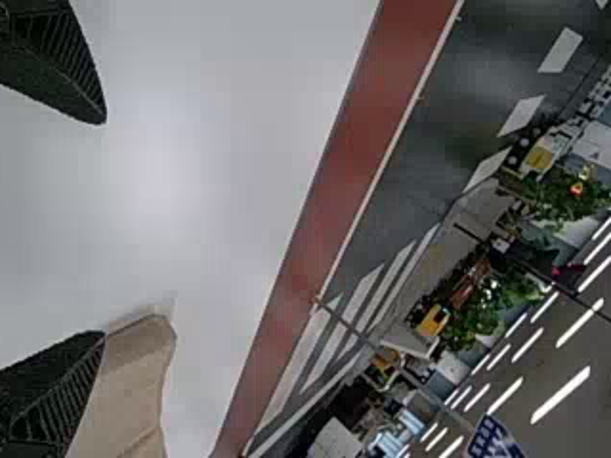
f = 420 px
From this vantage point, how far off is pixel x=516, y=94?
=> 5.50 m
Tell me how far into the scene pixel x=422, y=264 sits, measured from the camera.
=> 7.43 m
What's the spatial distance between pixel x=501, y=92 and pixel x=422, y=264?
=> 3.41 m
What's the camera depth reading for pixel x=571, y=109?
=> 11.68 m
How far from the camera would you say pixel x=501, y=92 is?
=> 4.77 m
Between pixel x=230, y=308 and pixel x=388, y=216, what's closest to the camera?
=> Pixel x=230, y=308
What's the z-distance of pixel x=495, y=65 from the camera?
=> 3.94 m
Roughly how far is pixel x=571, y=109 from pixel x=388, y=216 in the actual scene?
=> 10.38 m
